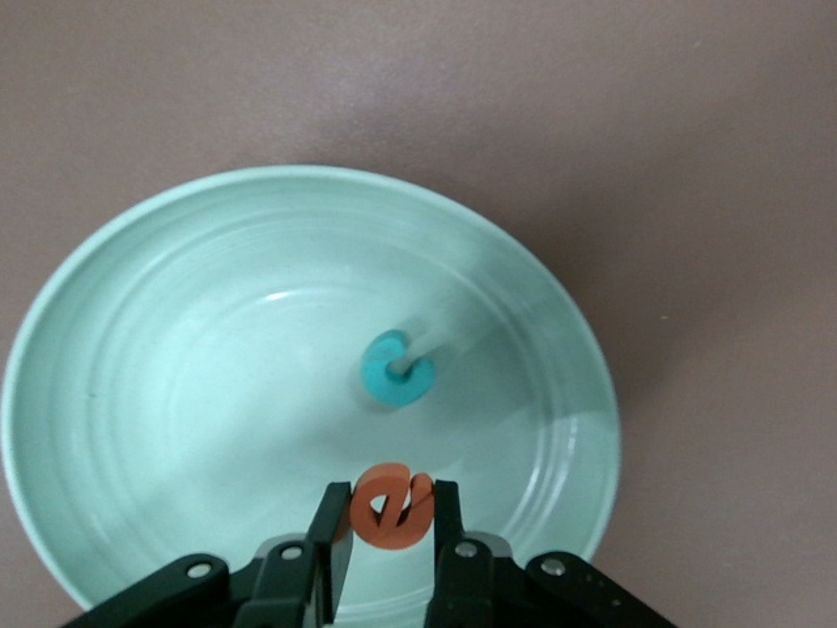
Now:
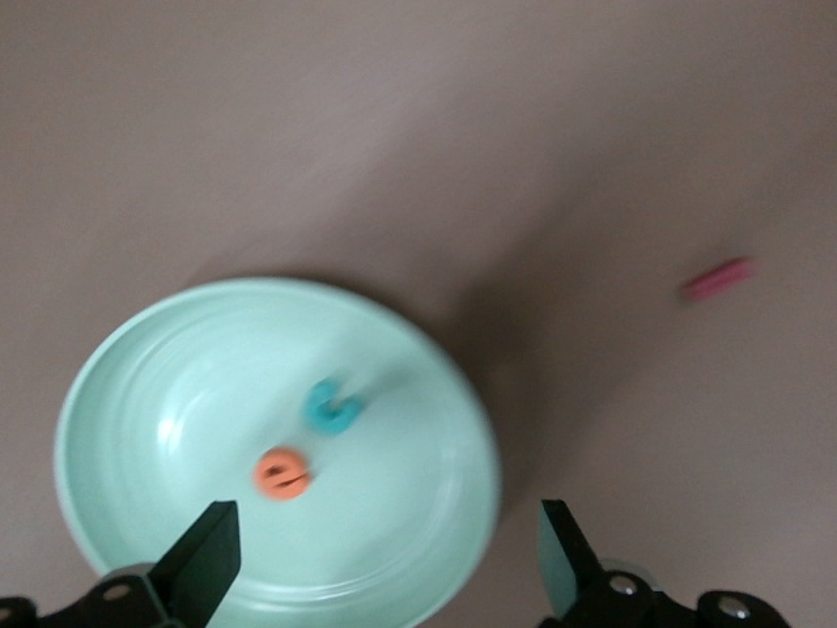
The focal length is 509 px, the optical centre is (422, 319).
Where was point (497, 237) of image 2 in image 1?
[647, 149]
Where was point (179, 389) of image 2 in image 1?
[186, 328]
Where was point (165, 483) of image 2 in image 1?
[154, 459]
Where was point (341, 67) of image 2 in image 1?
out of view
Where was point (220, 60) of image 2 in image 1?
out of view
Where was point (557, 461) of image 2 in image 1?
[675, 457]
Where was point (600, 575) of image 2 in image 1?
on the gripper
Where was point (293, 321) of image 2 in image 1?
[360, 240]
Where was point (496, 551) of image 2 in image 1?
hidden
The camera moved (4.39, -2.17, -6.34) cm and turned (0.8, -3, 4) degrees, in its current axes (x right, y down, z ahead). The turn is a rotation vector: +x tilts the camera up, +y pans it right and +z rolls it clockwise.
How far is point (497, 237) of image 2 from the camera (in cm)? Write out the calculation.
Match in image 1: (647, 149)
Lens distortion: small
Without the rotation = (647, 149) rotated by (-0.8, 3, -4) degrees = (666, 136)
Disparity in x = 666 - 497 = 169 px
Pixels from centre = 666 - 422 = 244 px
Depth = (focal length × move right - pixels from centre × move ahead) / disparity = (509 × 4.39 - 244 × (-6.34)) / 169 = (2234.51 - (-1546.96)) / 169 = 3781.47 / 169 = 22.4 cm
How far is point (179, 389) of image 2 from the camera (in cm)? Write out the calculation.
Match in image 1: (186, 328)
Lens distortion: small
Without the rotation = (186, 328) rotated by (-0.8, 3, -4) degrees = (219, 350)
Disparity in x = 219 - 179 = 40 px
Pixels from centre = 219 - 422 = -203 px
Depth = (focal length × move right - pixels from centre × move ahead) / disparity = (509 × 4.39 - (-203) × (-6.34)) / 40 = (2234.51 - 1287.02) / 40 = 947.49 / 40 = 23.7 cm
